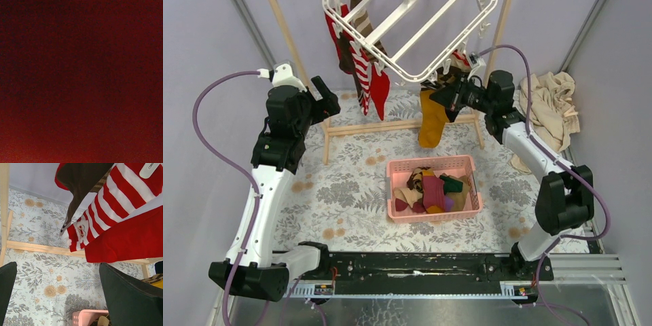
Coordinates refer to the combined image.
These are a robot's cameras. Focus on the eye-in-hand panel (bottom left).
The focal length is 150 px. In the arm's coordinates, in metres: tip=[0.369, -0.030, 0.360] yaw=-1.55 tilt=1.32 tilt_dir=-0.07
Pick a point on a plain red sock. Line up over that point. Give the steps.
Plain red sock: pixel (140, 237)
Spot straight below the gripper: (23, 297)
Offset right in the picture ≈ 0.158 m
Offset up in the picture ≈ 0.073 m
Picture right, in the arm's axes = (cos(yaw), sin(yaw)) = (cos(-1.55), sin(-1.55)) = (0.021, -1.000)
Picture up, in the arm's axes = (-sin(yaw), cos(yaw)) = (1.000, 0.021)
Move = offset right * picture right + offset up * picture up = 0.158 * (0.021, -1.000) + 0.073 * (1.000, 0.021) = (0.076, -0.156) m
Target = tip + move = (0.369, -0.030) + (0.076, -0.156) = (0.445, -0.186) m
Length of the move = sqrt(0.076^2 + (-0.156)^2) = 0.174 m
Lined up already (within 0.02 m)? 0.174 >= 0.02, so no
